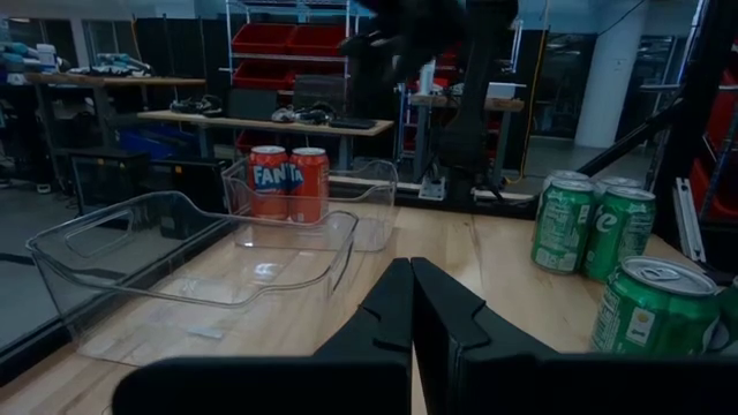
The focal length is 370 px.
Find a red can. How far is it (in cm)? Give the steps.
Location: (308, 160)
Endpoints: (309, 148), (309, 223)
Size in the image = 223 - 148 = 75 px
True size ~ 12.5 cm
Depth = focal length * true size / size in the image = 370 * 12.5 / 75 = 61.7 cm
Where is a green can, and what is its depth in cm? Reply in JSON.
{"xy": [626, 209], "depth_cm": 46.4}
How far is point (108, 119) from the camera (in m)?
3.153
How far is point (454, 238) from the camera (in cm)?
63.1
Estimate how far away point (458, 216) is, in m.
0.743
